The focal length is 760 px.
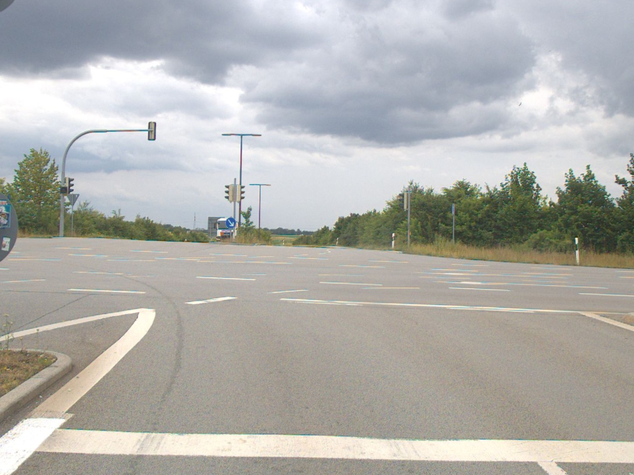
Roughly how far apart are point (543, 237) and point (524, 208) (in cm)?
227

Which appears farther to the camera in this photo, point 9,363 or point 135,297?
point 135,297

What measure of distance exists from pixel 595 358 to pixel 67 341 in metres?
6.15

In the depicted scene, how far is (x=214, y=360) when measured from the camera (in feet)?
26.8

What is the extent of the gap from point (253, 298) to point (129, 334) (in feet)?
15.1

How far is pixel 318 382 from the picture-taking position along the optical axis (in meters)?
7.25

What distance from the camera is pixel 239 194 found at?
143ft

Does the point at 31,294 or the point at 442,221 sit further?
the point at 442,221

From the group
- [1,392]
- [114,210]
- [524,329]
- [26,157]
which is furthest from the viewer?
[114,210]

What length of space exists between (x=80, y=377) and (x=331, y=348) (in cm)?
317

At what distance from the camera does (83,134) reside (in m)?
43.3

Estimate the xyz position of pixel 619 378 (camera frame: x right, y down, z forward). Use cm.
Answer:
(304, 135, 779)

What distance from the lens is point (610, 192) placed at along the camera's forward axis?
4484cm

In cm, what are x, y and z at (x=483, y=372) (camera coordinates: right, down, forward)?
(173, 134, 800)

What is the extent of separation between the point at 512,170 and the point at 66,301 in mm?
39401

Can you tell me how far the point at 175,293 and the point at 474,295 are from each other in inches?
245

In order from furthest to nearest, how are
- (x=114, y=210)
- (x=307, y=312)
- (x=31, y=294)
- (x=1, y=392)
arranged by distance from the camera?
(x=114, y=210)
(x=31, y=294)
(x=307, y=312)
(x=1, y=392)

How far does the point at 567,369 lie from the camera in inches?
325

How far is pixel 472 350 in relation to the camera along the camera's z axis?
9.24m

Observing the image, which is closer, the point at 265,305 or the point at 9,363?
the point at 9,363

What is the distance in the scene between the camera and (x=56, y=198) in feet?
158

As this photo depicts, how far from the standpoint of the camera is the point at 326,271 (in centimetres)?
2093

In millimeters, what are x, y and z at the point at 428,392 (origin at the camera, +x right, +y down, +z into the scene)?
(1012, 1341, 6969)
